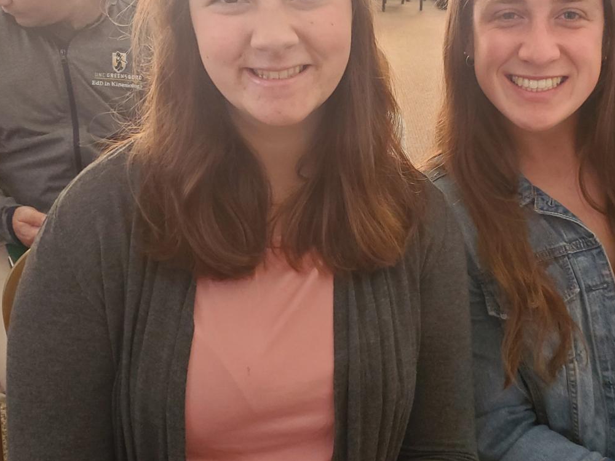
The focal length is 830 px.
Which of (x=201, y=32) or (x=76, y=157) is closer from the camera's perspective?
(x=201, y=32)

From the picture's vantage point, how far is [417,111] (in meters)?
5.21

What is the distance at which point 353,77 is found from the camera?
38.9 inches

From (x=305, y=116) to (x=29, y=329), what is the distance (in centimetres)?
36

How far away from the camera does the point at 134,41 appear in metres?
1.10

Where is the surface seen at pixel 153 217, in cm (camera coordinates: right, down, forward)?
(-16, -1, 92)

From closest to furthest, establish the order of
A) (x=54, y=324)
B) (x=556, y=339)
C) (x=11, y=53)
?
(x=54, y=324), (x=556, y=339), (x=11, y=53)

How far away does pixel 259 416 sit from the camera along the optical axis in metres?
0.94

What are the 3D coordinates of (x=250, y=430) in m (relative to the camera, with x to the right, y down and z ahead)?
(-0.06, 0.22, 0.95)

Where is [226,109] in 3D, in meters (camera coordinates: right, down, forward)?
(-0.09, -0.14, 0.98)

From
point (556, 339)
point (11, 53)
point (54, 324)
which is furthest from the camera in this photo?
point (11, 53)

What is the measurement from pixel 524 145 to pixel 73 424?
0.69 meters

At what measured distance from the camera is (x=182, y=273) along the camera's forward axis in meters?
0.93

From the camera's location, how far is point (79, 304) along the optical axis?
2.98ft

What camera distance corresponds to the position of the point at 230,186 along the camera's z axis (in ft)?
3.17

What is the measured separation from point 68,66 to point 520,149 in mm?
1139

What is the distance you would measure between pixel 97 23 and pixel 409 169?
3.76ft

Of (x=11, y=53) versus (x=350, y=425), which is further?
(x=11, y=53)

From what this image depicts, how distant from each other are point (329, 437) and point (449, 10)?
24.1 inches

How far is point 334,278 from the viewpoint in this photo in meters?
0.96

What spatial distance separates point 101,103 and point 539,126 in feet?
3.78

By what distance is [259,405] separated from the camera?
36.7 inches
